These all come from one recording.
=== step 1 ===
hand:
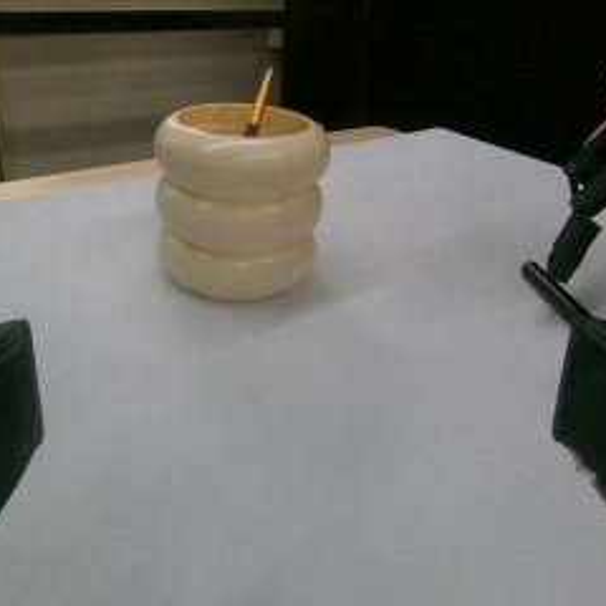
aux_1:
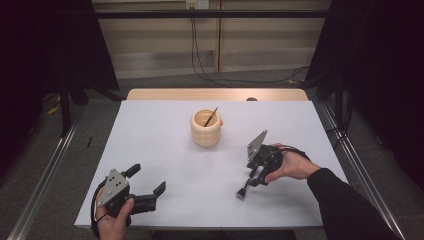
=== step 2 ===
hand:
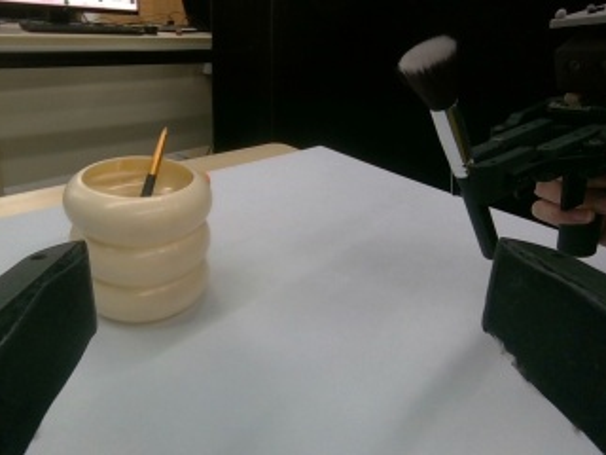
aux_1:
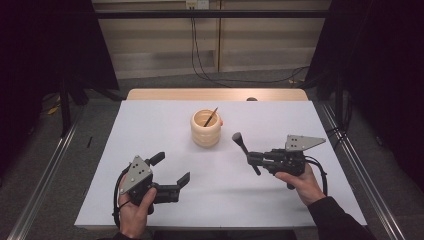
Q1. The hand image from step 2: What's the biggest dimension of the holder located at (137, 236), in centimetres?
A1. My estimate is 12.8 cm.

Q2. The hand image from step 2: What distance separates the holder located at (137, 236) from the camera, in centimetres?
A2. 26.1 cm or so.

